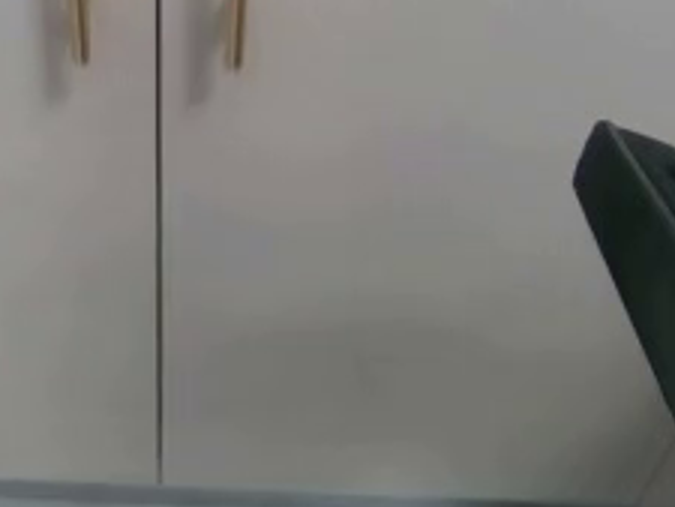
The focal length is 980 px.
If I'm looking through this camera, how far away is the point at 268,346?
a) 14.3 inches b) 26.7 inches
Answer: b) 26.7 inches
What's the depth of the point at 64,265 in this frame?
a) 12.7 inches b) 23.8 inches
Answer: b) 23.8 inches
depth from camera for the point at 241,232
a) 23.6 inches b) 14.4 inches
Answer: a) 23.6 inches
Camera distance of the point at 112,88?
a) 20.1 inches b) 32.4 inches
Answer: a) 20.1 inches
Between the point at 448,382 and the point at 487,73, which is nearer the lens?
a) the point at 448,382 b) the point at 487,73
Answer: b) the point at 487,73
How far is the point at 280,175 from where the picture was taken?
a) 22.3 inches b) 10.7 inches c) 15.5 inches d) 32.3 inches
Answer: a) 22.3 inches
